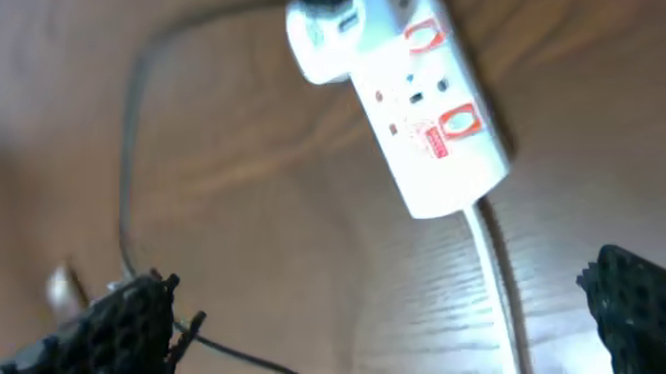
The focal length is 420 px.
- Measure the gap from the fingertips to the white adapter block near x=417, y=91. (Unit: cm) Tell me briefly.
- roughly 18.0 cm
